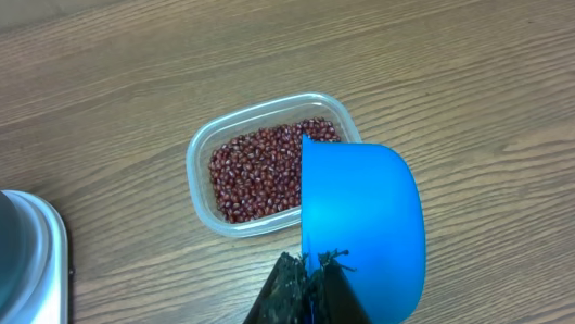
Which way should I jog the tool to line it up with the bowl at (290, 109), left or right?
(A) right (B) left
(B)
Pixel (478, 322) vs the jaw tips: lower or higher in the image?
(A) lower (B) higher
(A)
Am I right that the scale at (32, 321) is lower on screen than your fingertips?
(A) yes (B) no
(A)
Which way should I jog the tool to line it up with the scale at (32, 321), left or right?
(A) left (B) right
(A)
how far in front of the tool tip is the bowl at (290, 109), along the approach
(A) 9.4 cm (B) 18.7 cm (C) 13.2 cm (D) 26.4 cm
(D)
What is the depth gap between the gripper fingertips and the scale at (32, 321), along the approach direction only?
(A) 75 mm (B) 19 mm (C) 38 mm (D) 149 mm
(D)
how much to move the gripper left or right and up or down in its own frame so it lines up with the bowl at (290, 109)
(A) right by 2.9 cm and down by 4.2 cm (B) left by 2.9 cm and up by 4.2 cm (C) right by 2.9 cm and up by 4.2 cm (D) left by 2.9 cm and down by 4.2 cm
(D)
